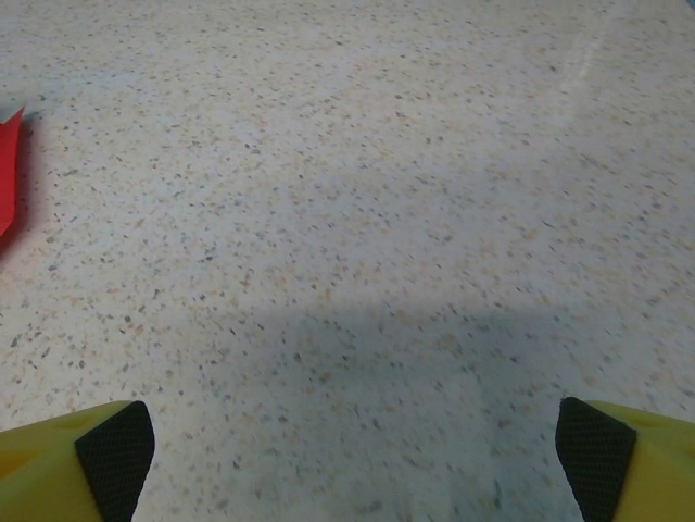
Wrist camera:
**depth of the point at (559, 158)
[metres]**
About 0.223 metres

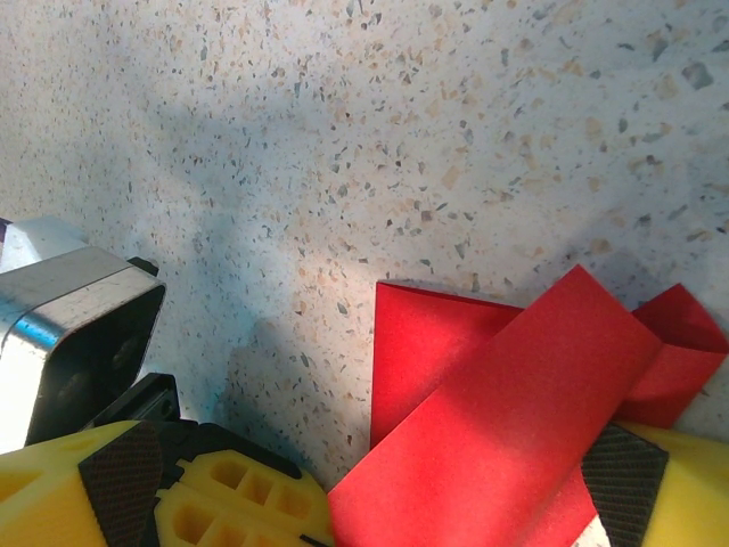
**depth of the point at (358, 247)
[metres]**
About 0.129 metres

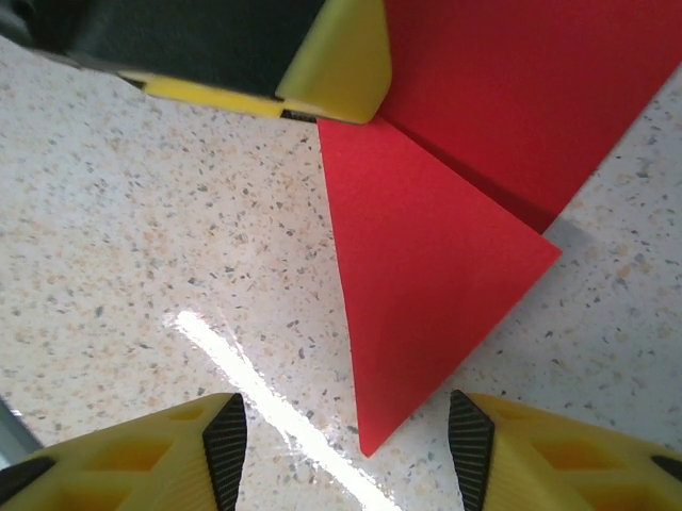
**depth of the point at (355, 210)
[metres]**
About 0.146 metres

